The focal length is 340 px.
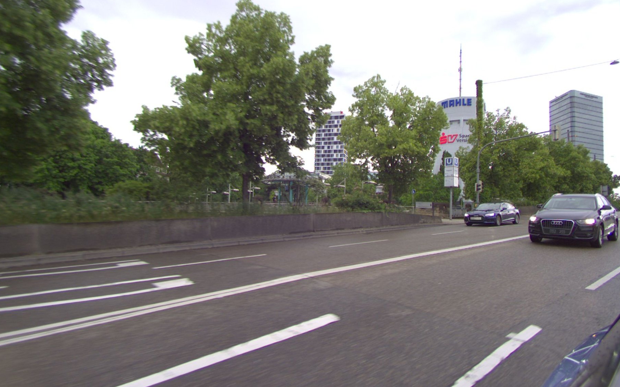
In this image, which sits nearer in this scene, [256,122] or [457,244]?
[457,244]

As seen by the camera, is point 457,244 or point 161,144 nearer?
point 457,244

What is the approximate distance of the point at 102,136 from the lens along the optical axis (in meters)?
69.4

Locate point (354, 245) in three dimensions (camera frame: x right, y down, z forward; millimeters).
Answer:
(1401, 1573, 10720)

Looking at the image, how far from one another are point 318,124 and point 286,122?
2293 millimetres

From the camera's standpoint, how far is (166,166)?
11791 millimetres

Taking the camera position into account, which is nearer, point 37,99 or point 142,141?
point 37,99

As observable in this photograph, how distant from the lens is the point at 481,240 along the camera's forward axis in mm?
11518

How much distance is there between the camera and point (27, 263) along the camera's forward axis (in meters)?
8.61

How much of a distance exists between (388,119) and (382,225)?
6347mm

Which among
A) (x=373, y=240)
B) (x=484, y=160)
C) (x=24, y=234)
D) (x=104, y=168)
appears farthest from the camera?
(x=104, y=168)

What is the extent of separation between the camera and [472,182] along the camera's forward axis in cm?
3094

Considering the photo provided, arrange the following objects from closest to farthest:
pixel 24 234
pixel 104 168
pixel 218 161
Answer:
pixel 24 234 < pixel 218 161 < pixel 104 168

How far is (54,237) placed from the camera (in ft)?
31.2

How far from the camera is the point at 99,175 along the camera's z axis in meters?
61.2

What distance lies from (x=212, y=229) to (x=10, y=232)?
18.7 ft

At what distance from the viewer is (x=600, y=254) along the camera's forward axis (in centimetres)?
878

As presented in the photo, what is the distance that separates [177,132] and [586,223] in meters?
12.9

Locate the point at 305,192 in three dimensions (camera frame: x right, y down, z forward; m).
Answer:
(-0.25, -0.07, 17.10)

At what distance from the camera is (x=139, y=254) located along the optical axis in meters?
10.1

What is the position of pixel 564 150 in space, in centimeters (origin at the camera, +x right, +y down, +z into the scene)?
(3233, -529, 4389)

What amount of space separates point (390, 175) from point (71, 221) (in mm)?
16027

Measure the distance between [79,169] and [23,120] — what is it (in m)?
56.7
